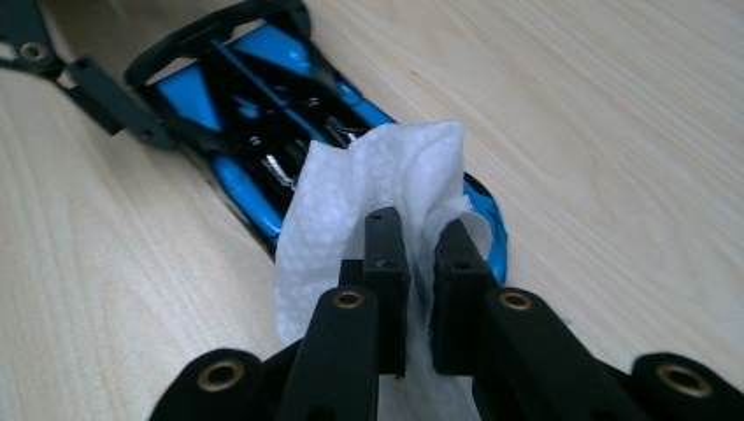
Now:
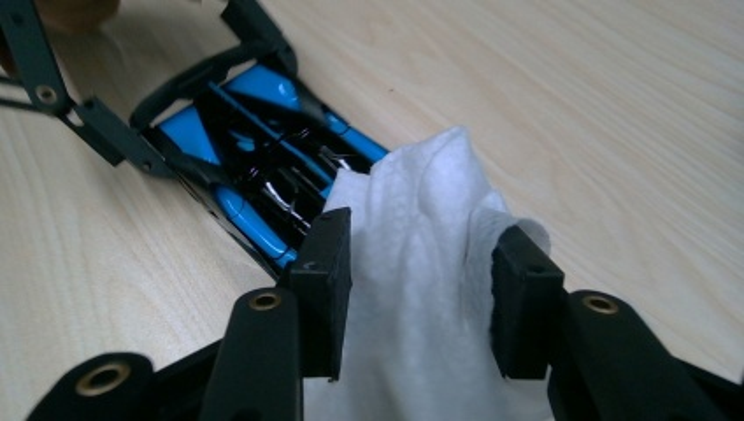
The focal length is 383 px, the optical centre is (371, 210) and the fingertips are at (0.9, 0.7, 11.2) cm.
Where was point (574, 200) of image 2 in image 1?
[615, 202]
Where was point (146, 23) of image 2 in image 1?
out of view
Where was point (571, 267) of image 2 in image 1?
[611, 277]
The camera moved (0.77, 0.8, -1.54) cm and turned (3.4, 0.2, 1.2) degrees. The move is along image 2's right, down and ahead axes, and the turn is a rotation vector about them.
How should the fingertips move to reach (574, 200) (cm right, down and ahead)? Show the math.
Same point in image 1: (615, 202)
Lens distortion: small
Corrected for the turn = (615, 202) rotated by (-3.4, -0.2, -1.2) degrees = (613, 220)
Parallax in x = 613 - 574 = 39 px
Pixels from centre = 613 - 371 = 242 px
Depth = (focal length * move right - pixels from centre * move ahead) / parallax = (383 * 0.77 - 242 * (-1.54)) / 39 = (294.91 - (-372.68)) / 39 = 667.59 / 39 = 17.1 cm
Right of the camera = (x - centre x) * depth / focal length = (574 - 371) * 17.1 / 383 = 9.1 cm
Down from the camera = (y - centre y) * depth / focal length = (200 - 210) * 17.1 / 383 = -0.4 cm
Offset = (right, down, depth) - fingertips = (9.1, -0.4, 17.1) - (0.9, 0.7, 11.2) = (8.2, -1.1, 5.9) cm
Would closing now pinch that exact spot? no
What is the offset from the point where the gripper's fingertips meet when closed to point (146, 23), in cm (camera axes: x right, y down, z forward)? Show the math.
Same point in image 1: out of view, so can't triangulate
Estimated depth ≈ 22.6 cm
Right of the camera ≈ -13.4 cm
Down from the camera ≈ -11.2 cm
Offset = (right, down, depth) - fingertips = (-13.4, -11.2, 22.6) - (0.9, 0.7, 11.2) = (-14.3, -11.9, 11.4) cm
Would closing now pinch that exact spot? no
